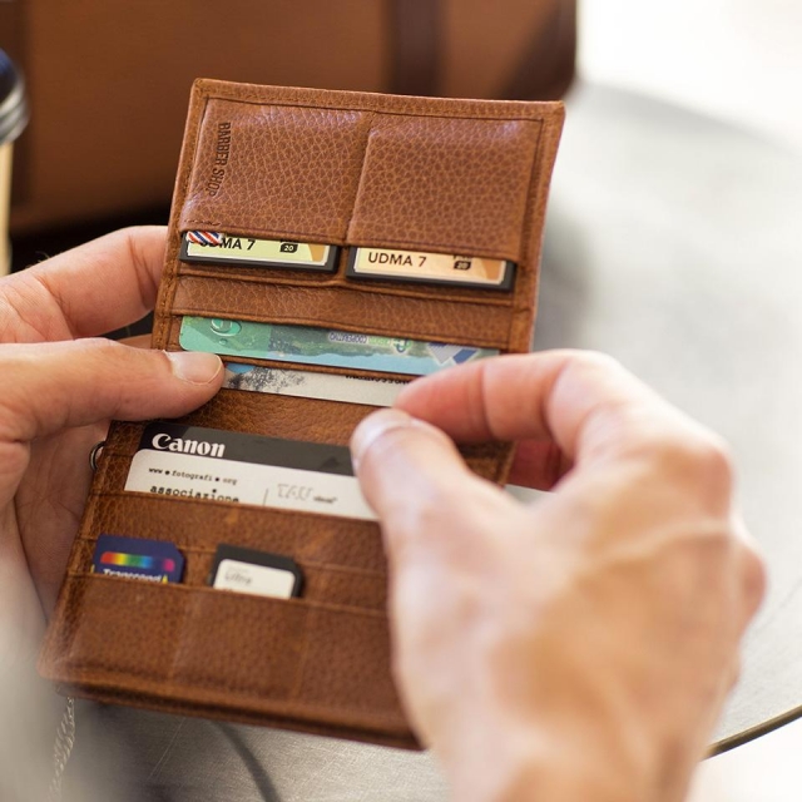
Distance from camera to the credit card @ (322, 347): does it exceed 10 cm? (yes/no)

Yes.

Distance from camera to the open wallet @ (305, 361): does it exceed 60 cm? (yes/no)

No.

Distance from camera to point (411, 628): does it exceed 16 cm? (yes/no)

Yes.

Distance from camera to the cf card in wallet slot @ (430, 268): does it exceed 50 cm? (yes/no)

No.

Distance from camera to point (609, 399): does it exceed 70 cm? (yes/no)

No.

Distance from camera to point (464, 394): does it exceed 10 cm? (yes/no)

Yes.

